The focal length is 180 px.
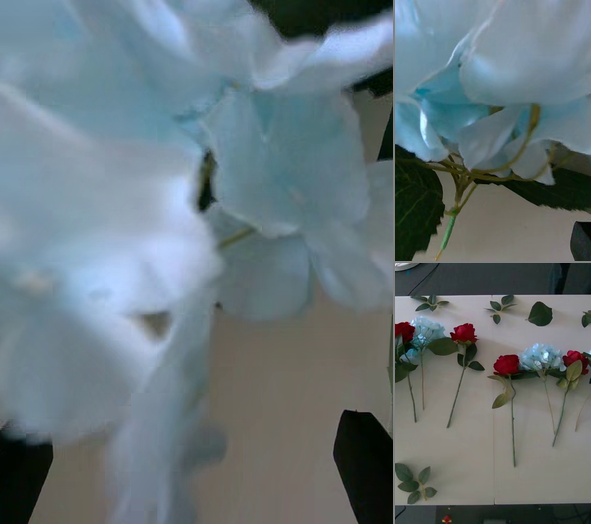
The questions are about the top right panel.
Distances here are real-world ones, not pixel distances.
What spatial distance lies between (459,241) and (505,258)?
0.128 feet

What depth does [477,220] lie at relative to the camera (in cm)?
14.1

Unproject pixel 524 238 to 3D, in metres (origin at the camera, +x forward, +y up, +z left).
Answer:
(0.140, -0.085, -0.024)

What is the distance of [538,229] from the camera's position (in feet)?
0.459

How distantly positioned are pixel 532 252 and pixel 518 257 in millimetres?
12

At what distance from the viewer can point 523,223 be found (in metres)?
0.140

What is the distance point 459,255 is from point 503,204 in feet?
0.183

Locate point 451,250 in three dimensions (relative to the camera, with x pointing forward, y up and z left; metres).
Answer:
(0.142, -0.097, 0.033)

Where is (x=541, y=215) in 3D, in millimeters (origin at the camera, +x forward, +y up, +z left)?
(139, -65, -37)

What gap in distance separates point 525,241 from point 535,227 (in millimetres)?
14

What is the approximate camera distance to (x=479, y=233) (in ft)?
0.463

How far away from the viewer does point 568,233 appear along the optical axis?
13.9 centimetres

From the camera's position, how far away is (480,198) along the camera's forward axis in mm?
140

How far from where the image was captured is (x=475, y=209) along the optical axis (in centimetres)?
14.0

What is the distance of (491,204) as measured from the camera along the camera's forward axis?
0.140 meters

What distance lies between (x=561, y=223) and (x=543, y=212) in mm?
16

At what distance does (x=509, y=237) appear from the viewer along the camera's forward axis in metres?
0.141
